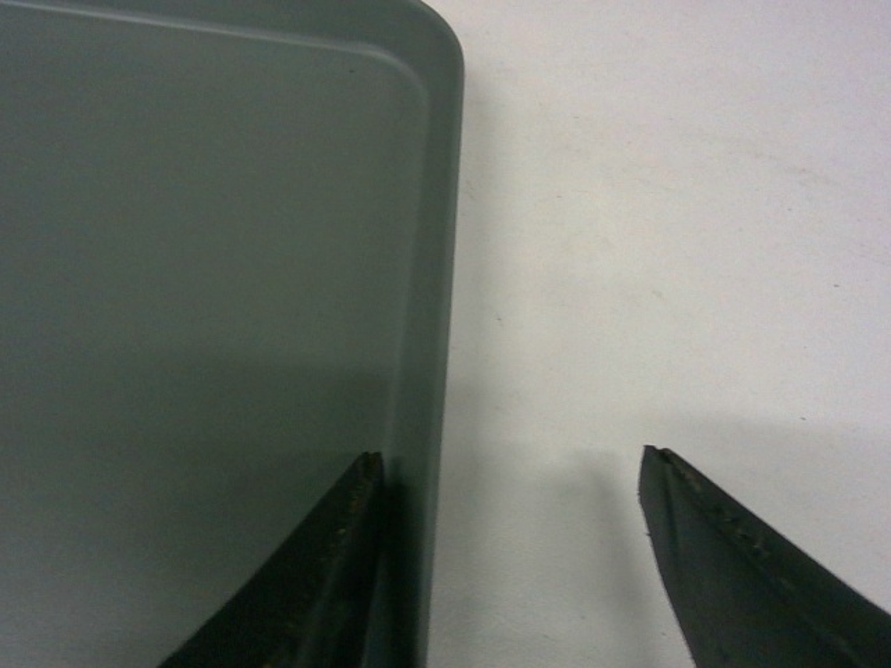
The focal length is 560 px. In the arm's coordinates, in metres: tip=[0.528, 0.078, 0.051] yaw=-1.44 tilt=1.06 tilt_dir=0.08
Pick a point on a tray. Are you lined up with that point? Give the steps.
Tray: pixel (227, 184)
Going straight down, the gripper lands at: (499, 479)
Error right in the image ≈ -0.065 m
Error up in the image ≈ 0.067 m
Image right, in the arm's axes = (cos(yaw), sin(yaw)) = (cos(-1.44), sin(-1.44)) = (0.130, -0.991)
Image up, in the arm's axes = (-sin(yaw), cos(yaw)) = (0.991, 0.130)
Move = error right × image right + error up × image up = -0.065 × (0.130, -0.991) + 0.067 × (0.991, 0.130) = (0.058, 0.073) m
Goal = tip + move = (0.528, 0.078) + (0.058, 0.073) = (0.586, 0.151) m
Distance to move = √(0.058² + 0.073²) = 0.093 m
Lined up (within 0.02 m)? 0.093 ≥ 0.02, so no
